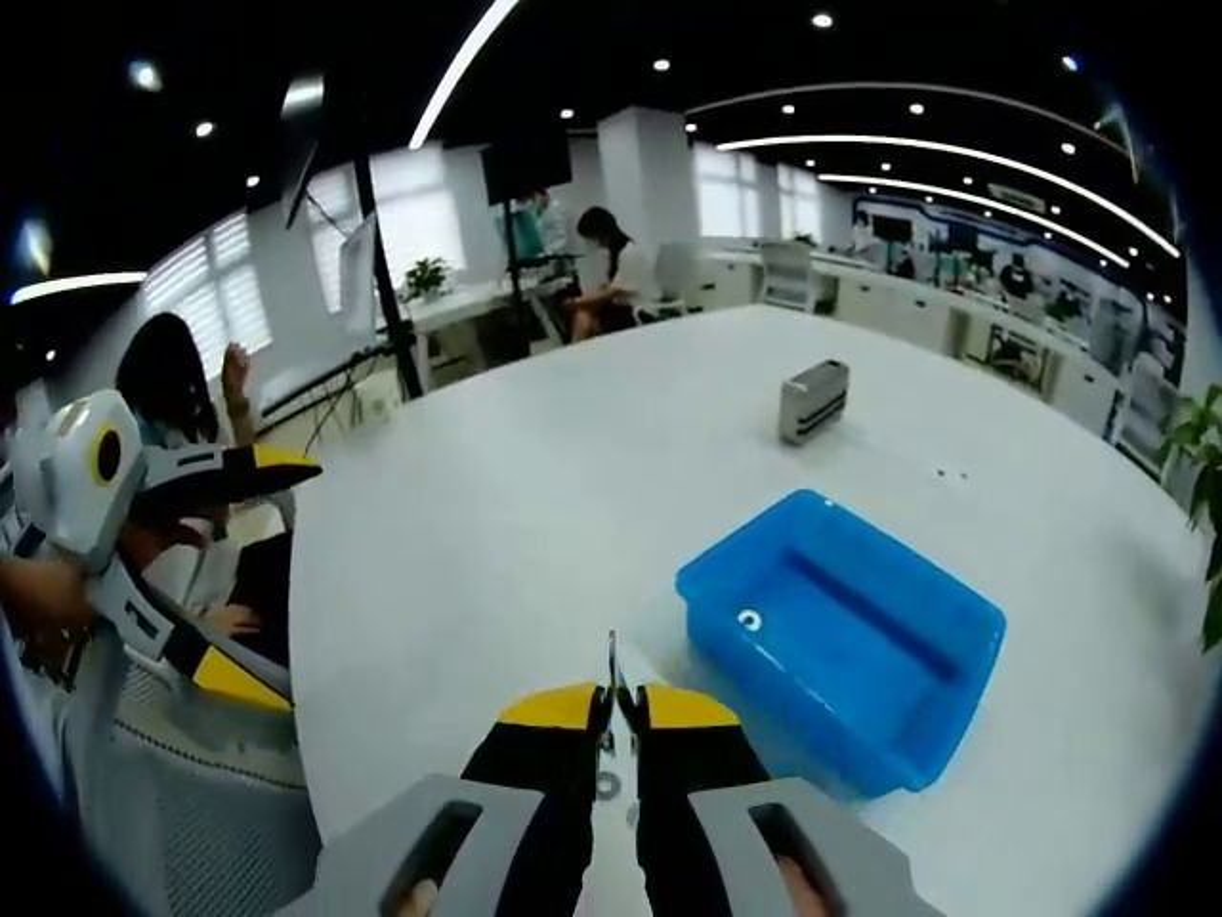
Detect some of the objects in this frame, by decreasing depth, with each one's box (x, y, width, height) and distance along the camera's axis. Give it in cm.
computer monitor: [871, 214, 42, 31]; 337.0 cm
green potted plant: [405, 258, 44, 42]; 247.7 cm
office chair: [760, 243, 57, 70]; 237.2 cm
office chair: [634, 243, 69, 82]; 215.5 cm
white desk: [401, 277, 168, 117]; 191.0 cm
computer monitor: [481, 130, 92, 76]; 133.0 cm
gray metal box: [779, 361, 71, 84]; 36.3 cm
blue plastic bin: [676, 491, 330, 306]; 18.9 cm

